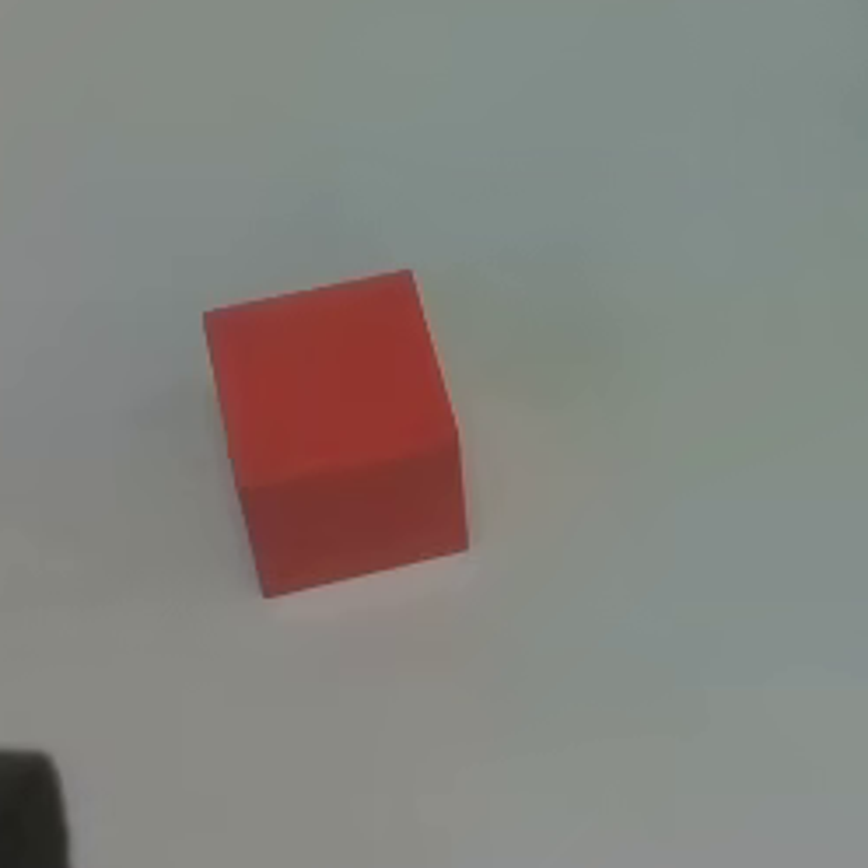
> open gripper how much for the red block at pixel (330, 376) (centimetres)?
3.9 centimetres
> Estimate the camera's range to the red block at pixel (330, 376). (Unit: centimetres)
38.6 centimetres
